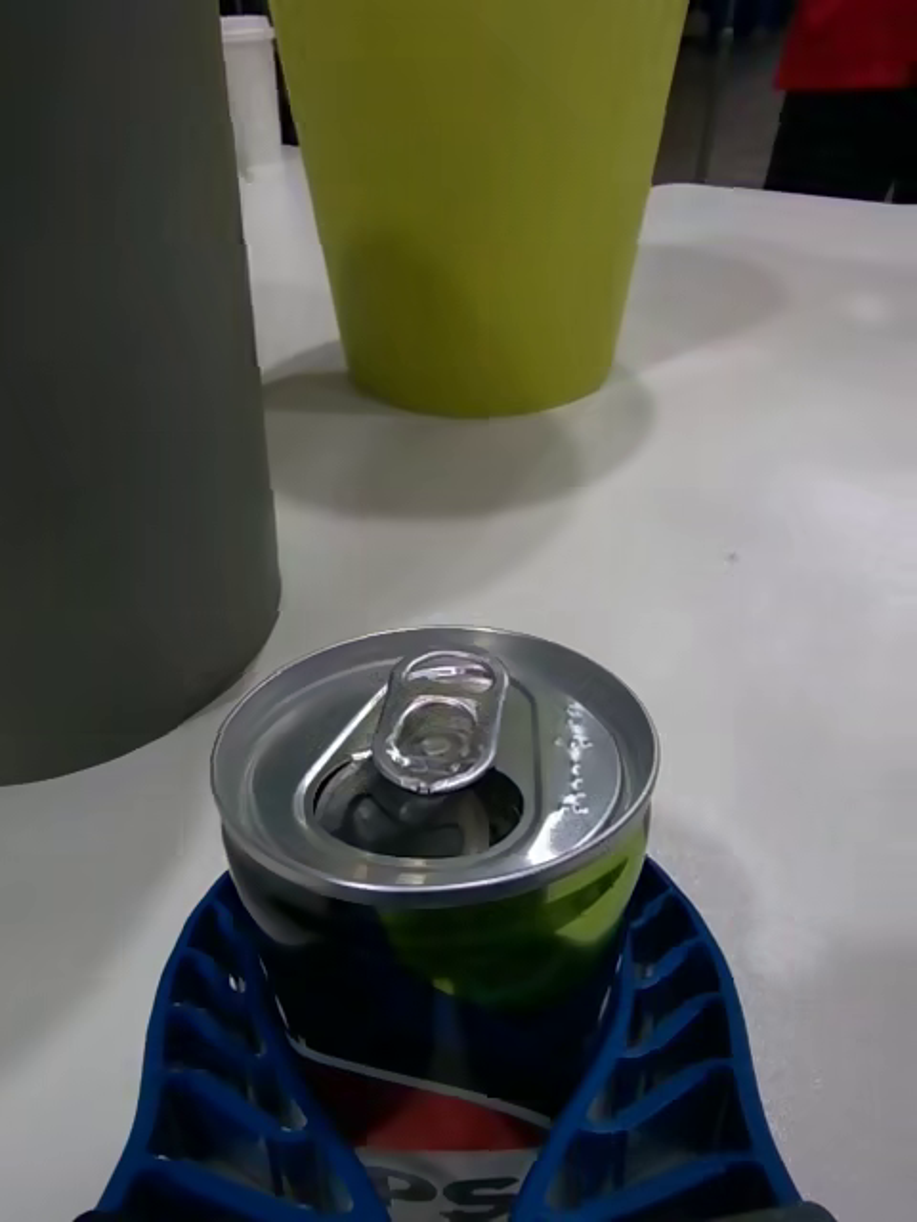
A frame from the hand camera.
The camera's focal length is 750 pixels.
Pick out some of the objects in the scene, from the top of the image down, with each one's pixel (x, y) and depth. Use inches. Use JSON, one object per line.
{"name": "yellow-green cup", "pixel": [480, 170], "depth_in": 12.1}
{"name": "gray cylinder", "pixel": [140, 577], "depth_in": 7.8}

